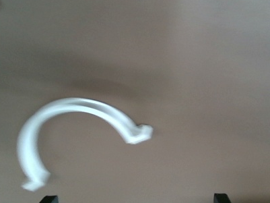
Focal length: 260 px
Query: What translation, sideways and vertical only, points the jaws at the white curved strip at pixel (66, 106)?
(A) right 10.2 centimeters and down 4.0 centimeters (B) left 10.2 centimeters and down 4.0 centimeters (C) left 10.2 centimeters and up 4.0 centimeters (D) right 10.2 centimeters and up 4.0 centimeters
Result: C
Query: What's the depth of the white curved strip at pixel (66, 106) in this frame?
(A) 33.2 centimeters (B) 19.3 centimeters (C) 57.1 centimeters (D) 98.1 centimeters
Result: A
